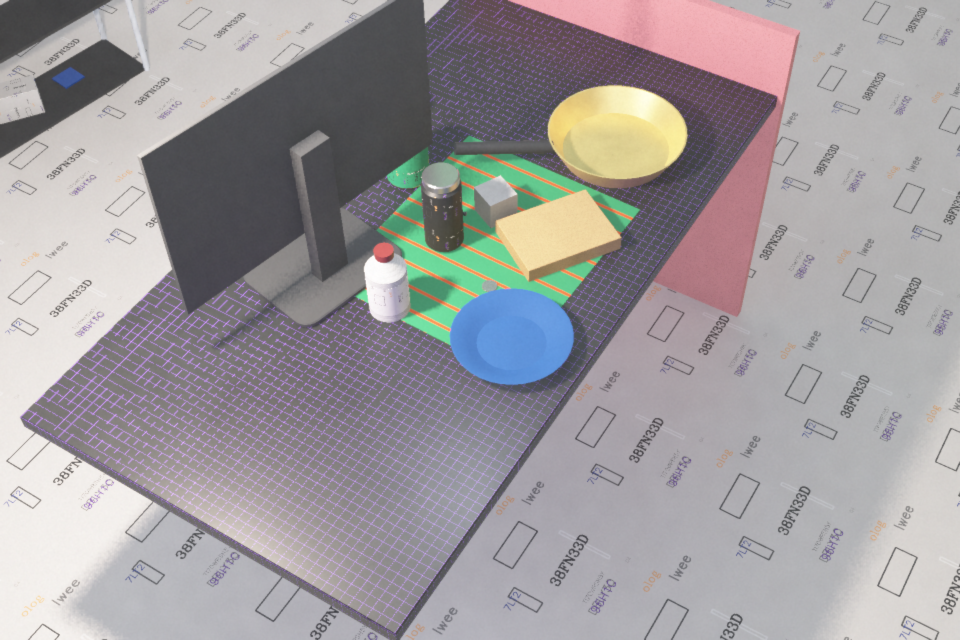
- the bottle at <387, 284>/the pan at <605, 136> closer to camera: The bottle
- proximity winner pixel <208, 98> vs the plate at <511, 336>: The plate at <511, 336>
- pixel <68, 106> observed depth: 3.26 metres
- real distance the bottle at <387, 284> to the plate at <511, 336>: 0.21 metres
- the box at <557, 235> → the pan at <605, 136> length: 0.28 metres
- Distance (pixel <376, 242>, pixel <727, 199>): 0.83 metres
